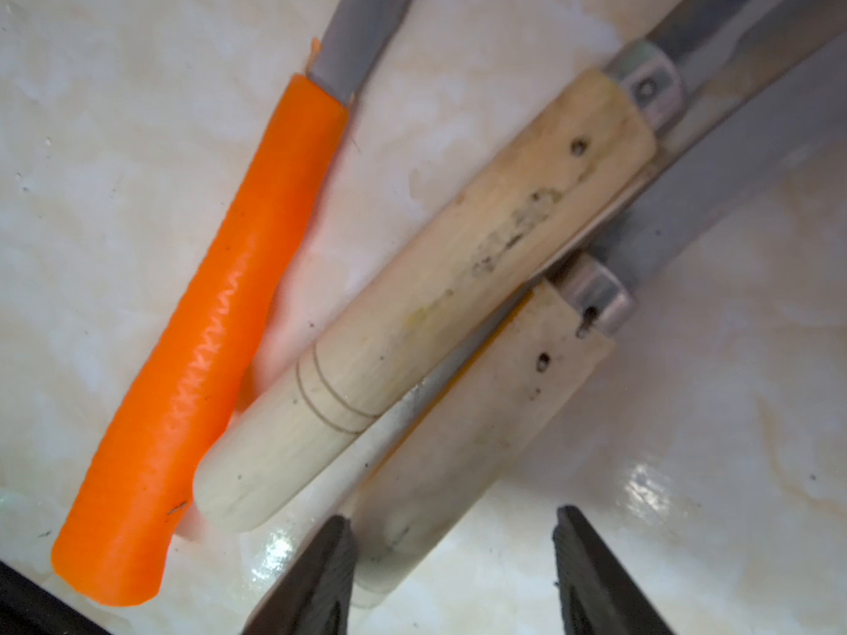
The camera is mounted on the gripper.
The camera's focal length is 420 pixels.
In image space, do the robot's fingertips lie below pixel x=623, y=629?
No.

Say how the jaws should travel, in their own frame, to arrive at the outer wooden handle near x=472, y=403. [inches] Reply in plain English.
In the tool frame, the outer wooden handle is offset from the fingertips by 0.1 inches right, 1.1 inches up and 0.4 inches forward.

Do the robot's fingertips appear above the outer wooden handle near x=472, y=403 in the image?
No.

